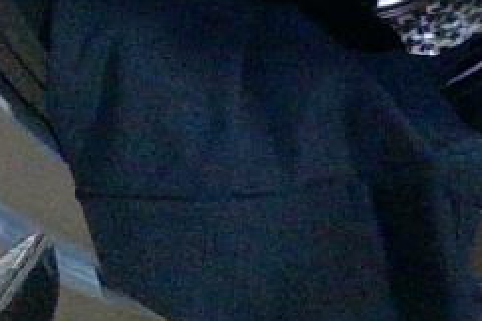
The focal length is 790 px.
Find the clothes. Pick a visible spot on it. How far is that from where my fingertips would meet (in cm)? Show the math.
Where the fingertips would meet: at (377, 262), depth ~ 10.2 cm
Clothes: at (260, 169), depth ~ 42.7 cm
Ahead = object depth - fingertip depth = 42.7 - 10.2 = 32.5 cm
Right of the fingertips ~ -3.0 cm
Down from the fingertips ~ 0.9 cm
Distance = sqrt(ahead**2 + right**2 + down**2) = sqrt(32.5**2 + (-3.0)**2 + 0.9**2) = 32.7 cm
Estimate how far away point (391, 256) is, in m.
0.442
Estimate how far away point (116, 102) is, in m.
0.421
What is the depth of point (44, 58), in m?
0.434
